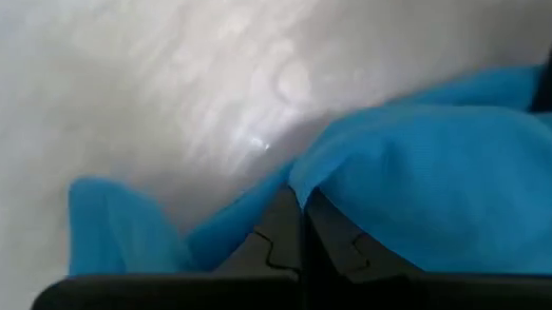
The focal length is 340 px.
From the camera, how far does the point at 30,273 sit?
0.350 feet

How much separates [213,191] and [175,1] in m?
0.069

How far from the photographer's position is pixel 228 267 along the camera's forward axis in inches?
2.38

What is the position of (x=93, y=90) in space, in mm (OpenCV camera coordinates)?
(-62, -22, 112)

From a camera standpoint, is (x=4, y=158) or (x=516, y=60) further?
(x=516, y=60)

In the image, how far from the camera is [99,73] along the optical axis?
0.112 m

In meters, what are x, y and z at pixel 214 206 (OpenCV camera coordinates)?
(-0.022, 0.018, 0.124)

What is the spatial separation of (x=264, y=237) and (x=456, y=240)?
95 mm

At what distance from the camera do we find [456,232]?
0.434ft

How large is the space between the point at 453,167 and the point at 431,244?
3.0cm

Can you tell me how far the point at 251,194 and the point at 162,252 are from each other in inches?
1.33

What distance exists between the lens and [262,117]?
0.129 m

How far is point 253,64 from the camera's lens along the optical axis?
0.128 metres

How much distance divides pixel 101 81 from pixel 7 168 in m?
0.040

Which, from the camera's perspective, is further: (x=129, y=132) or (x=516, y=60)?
(x=516, y=60)

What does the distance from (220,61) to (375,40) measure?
2.55 inches

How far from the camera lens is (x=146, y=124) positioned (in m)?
0.117

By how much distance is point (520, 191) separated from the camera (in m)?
0.135

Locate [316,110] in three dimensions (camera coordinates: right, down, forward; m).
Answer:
(0.016, -0.018, 0.135)

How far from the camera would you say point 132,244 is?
10.6 centimetres

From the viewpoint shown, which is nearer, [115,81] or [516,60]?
[115,81]
